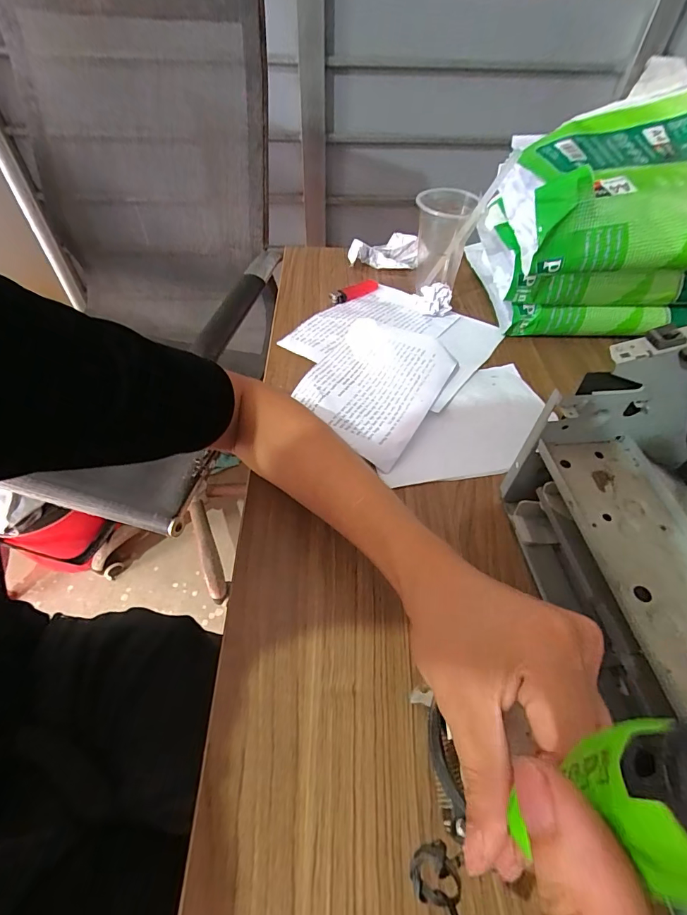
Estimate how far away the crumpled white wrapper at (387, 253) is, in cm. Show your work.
Edges: (348, 251), (417, 251)
Physical span ≈ 11.0 cm
Span in the image = 417 − 348 = 69 px
Focal length ≈ 420 px
Depth = focal length × physical span / span in the image = 420 × 11.0 / 69 = 67.0 cm
